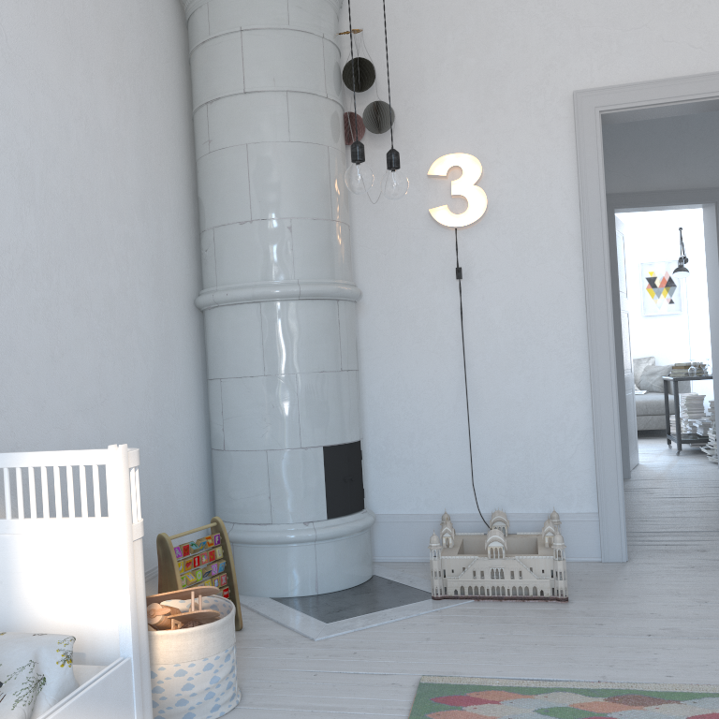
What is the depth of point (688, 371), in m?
7.857
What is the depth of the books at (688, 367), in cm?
787.3
